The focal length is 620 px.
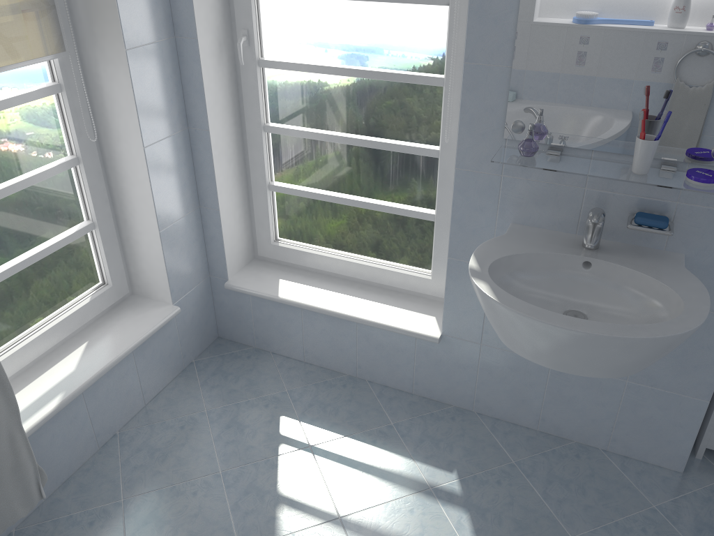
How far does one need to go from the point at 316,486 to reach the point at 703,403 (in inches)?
52.1

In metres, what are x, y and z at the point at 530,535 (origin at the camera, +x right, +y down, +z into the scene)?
(0.56, 0.86, 1.98)

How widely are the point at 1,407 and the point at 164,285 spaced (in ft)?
2.72

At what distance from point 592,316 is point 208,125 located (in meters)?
1.52

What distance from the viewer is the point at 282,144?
249 centimetres

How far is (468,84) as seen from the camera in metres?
1.86

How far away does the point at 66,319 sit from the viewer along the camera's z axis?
2269mm

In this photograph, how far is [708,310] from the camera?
1578 millimetres

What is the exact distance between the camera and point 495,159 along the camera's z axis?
5.83 ft

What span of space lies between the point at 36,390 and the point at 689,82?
2195mm

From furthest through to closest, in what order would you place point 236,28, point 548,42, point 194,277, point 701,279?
1. point 194,277
2. point 236,28
3. point 701,279
4. point 548,42

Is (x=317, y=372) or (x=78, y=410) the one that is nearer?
(x=78, y=410)

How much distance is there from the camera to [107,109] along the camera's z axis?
7.12ft

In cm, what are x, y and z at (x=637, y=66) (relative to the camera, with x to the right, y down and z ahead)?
(75, -54, 165)

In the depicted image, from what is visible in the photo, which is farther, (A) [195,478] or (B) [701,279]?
(A) [195,478]

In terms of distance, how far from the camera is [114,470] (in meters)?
2.21

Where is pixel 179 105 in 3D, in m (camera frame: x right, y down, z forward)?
(-0.66, -0.61, 2.31)

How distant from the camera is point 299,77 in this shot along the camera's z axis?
7.62 feet

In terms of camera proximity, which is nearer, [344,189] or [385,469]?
[385,469]

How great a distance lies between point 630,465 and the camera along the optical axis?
222cm

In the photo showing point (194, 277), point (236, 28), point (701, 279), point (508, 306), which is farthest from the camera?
point (194, 277)

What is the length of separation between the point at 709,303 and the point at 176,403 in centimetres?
193

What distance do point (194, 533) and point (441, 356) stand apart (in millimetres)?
1072
